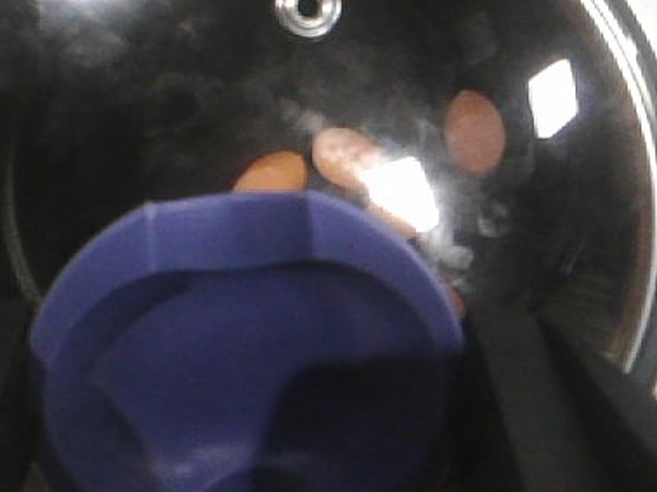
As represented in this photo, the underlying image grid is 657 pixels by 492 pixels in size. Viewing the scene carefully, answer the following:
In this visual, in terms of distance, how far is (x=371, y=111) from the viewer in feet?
0.844

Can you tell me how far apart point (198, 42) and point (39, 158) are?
60mm

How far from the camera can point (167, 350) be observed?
99 mm

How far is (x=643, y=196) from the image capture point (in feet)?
0.584

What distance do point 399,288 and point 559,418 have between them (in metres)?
0.021

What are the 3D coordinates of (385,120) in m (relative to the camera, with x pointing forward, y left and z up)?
(0.258, -0.017, 0.038)

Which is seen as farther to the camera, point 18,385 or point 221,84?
point 221,84

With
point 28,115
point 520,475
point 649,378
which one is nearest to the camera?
point 520,475

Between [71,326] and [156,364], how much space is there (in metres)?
0.011

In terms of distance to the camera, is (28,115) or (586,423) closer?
(586,423)

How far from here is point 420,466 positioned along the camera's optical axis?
0.105 metres

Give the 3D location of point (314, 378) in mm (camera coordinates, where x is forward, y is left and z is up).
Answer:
(101, 2, -15)

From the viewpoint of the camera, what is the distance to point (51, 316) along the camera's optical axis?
9.6cm

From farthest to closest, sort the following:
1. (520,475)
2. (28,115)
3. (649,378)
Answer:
1. (28,115)
2. (649,378)
3. (520,475)

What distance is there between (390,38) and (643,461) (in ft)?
0.591

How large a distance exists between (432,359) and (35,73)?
0.564 ft

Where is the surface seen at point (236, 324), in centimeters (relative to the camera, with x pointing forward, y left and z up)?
(9.9, 1.1, -0.9)

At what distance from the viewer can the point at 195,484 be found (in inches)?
4.02

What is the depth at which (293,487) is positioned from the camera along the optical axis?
10.3 cm

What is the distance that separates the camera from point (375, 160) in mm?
260

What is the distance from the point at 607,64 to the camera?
17.0 cm

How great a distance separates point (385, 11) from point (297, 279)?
0.523 ft

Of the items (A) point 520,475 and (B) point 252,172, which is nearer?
(A) point 520,475
